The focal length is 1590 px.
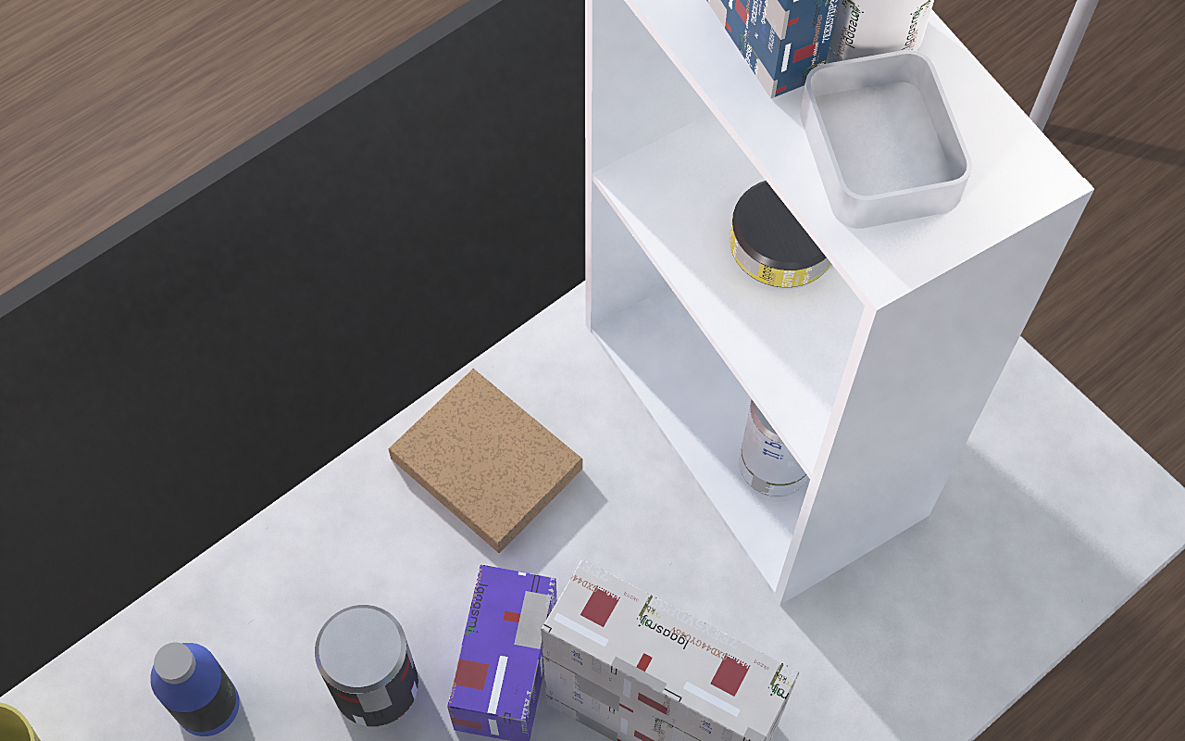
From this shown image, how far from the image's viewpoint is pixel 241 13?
8.669ft

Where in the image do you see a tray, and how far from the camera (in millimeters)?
(884, 139), 992 millimeters

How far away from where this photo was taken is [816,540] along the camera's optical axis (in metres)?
1.298

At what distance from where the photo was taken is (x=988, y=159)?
0.989 meters

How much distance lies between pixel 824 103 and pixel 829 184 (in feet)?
0.222

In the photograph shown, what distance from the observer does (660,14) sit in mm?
1041

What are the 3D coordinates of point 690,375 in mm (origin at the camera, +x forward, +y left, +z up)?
(1507, -92, -5)

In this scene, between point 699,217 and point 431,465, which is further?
point 431,465

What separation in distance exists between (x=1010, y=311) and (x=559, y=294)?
1123 millimetres

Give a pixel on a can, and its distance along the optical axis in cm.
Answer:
(367, 665), 127.4 cm

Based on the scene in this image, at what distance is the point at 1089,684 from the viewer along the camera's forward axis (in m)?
2.126

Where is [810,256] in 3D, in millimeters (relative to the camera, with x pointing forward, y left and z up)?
(1221, -167, 88)

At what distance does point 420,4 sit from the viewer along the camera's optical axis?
265.3 centimetres

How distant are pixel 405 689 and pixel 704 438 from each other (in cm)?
36.4

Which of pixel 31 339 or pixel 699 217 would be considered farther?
pixel 31 339

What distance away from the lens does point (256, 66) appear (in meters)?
2.593

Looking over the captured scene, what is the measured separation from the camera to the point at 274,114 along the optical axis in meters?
2.549

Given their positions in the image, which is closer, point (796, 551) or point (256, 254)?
point (796, 551)

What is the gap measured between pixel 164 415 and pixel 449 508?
42.2 cm
